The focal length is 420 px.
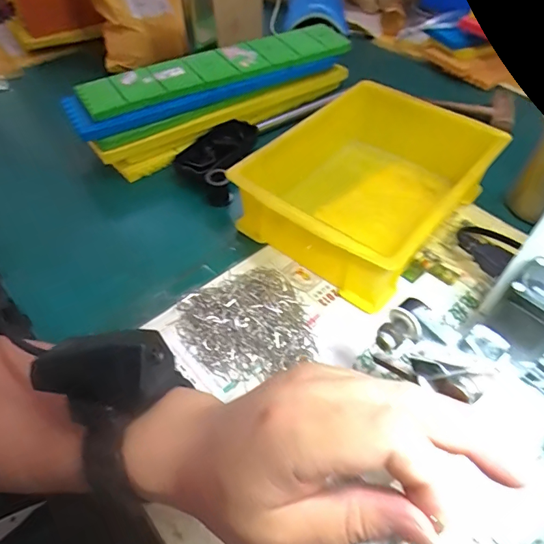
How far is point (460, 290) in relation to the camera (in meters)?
0.393

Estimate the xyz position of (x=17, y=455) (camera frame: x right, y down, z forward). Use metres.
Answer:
(-0.152, 0.109, 0.250)

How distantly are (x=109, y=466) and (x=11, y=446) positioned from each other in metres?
0.080

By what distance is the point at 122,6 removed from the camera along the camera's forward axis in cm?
55.7

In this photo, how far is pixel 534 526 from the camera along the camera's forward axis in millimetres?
248

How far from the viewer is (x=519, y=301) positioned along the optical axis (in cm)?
26.1

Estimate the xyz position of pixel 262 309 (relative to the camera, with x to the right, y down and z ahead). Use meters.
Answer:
(-0.008, 0.032, 0.358)

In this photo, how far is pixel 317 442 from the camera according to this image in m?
0.154

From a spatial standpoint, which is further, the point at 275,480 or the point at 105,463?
the point at 105,463

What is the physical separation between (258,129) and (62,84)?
1.183 feet

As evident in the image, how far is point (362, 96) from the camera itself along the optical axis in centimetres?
46.5

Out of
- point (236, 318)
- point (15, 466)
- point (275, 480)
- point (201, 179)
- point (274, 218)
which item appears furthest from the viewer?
point (201, 179)

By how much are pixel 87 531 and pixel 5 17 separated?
0.812 meters

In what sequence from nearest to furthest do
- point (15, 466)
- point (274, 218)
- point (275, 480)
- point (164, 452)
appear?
point (275, 480)
point (164, 452)
point (15, 466)
point (274, 218)

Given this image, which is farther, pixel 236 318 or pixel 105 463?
pixel 236 318

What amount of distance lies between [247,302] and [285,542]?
0.717 ft

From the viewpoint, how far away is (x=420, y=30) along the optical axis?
2.205 feet

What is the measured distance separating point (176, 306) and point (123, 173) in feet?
0.625

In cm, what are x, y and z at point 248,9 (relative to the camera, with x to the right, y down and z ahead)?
(-3.4, -38.1, 60.9)

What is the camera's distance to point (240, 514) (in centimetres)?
16.6

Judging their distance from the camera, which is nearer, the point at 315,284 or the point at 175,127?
the point at 315,284

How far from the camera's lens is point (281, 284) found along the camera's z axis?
389mm

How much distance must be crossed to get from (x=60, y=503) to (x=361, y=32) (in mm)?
817
